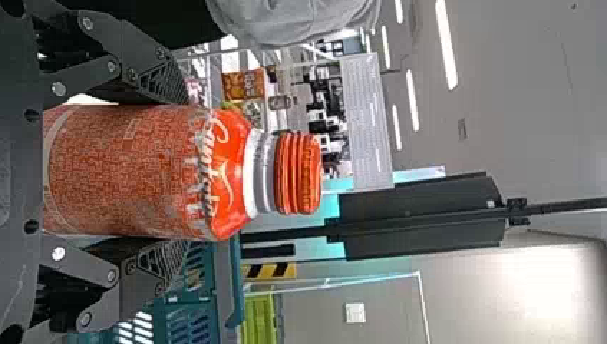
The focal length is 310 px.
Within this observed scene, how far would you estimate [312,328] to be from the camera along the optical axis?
2.115 m

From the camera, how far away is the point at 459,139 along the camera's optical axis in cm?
386.4

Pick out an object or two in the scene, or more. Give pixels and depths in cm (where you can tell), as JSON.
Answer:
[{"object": "orange bottle", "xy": [141, 172]}, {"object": "teal basket", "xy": [230, 285], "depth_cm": 48.9}]

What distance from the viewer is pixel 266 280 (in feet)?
7.012

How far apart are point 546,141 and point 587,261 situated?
3.082 ft

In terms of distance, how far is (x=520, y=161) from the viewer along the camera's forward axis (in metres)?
2.746

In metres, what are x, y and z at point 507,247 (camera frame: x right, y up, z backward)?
(1.339, -0.496, -2.029)

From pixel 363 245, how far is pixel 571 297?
148.6 cm

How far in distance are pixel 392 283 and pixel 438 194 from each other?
2.975 ft

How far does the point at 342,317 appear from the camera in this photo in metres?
2.091

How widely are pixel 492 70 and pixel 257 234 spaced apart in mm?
2961

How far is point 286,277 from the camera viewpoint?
6.977 feet

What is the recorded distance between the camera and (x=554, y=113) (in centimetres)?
226.6

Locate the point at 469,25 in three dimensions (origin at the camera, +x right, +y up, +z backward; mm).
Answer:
(1858, 1643, -3434)

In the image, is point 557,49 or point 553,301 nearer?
point 553,301

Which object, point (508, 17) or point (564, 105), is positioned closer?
point (564, 105)

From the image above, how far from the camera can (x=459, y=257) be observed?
1991 mm

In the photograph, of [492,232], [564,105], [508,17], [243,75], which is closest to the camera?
[492,232]
